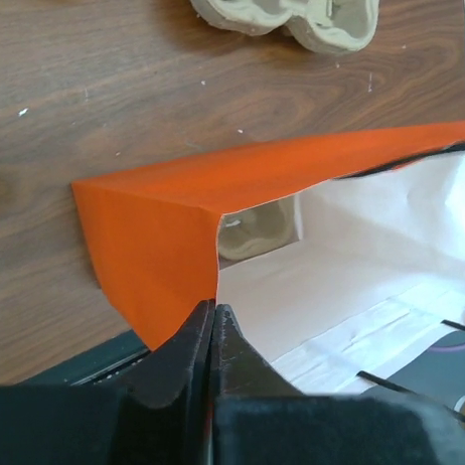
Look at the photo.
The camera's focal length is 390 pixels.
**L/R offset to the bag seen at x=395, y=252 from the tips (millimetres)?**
138 to the right

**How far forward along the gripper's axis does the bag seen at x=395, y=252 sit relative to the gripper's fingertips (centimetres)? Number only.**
12.7

